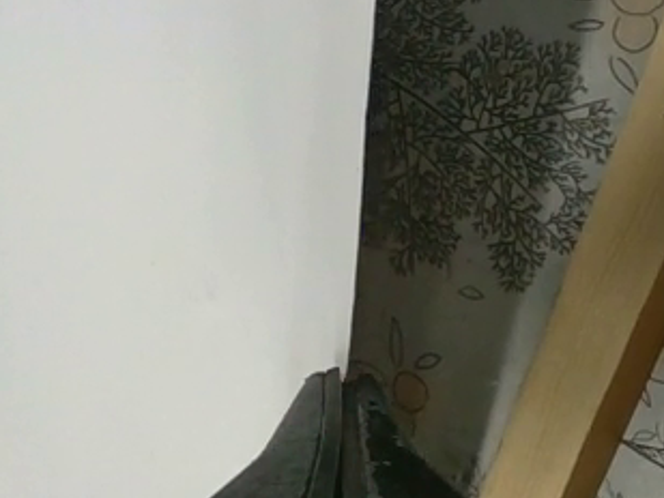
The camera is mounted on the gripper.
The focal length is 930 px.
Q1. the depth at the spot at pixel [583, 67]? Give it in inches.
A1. Relative to the camera, the spot at pixel [583, 67] sits at a depth of 6.8 in.

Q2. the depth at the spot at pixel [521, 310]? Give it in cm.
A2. The spot at pixel [521, 310] lies at roughly 18.6 cm from the camera.

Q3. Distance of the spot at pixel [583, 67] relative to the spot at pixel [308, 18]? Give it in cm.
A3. A string stretched from the spot at pixel [308, 18] to the spot at pixel [583, 67] would measure 6.1 cm.

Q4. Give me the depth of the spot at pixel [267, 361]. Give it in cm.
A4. The spot at pixel [267, 361] is at a depth of 22.8 cm.

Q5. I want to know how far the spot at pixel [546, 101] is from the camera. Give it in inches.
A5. Relative to the camera, the spot at pixel [546, 101] sits at a depth of 7.0 in.

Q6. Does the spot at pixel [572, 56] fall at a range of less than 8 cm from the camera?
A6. No.

